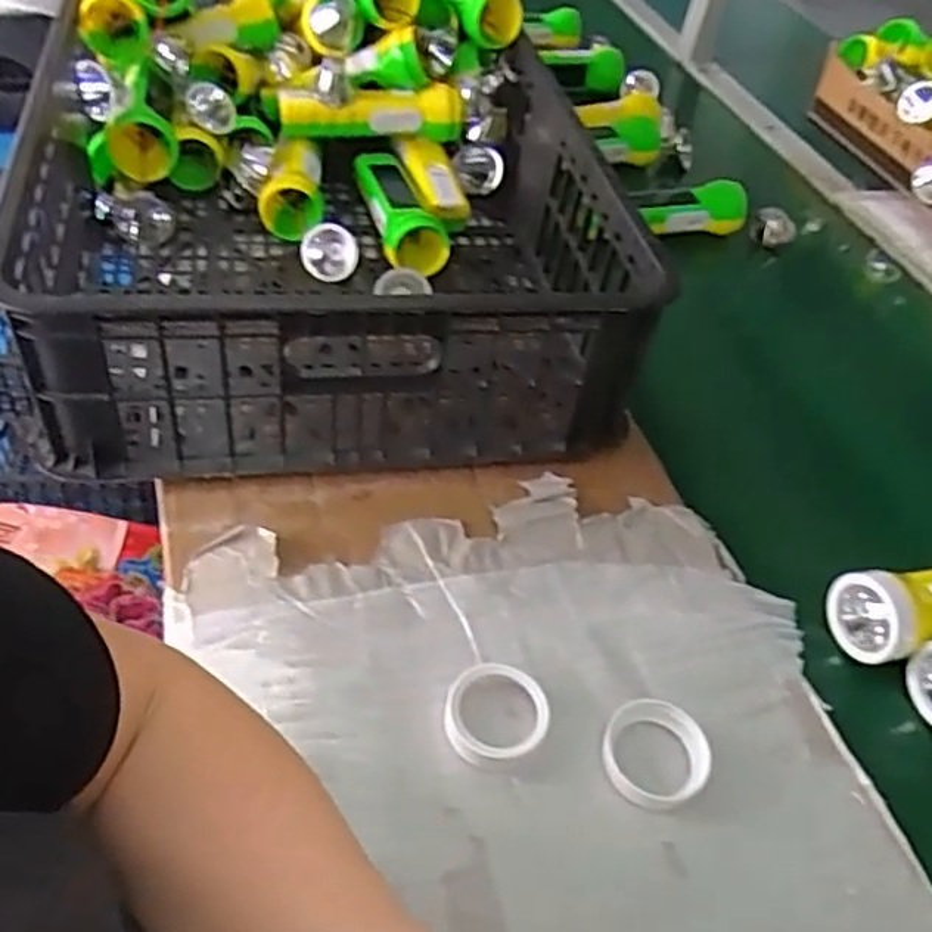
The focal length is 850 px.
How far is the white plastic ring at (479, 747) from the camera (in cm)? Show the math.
Opposite edges: (443, 714), (550, 714)
Actual size ≈ 5.6 cm
Size in pixels = 550 - 443 = 107 px
Distance from the camera = focal length × actual size / size in pixels = 850 × 5.6 / 107 = 44.5 cm
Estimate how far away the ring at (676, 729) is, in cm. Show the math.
Opposite edges: (656, 699), (656, 810)
Actual size ≈ 5.8 cm
Size in pixels = 810 - 699 = 111 px
Distance from the camera = focal length × actual size / size in pixels = 850 × 5.8 / 111 = 44.4 cm
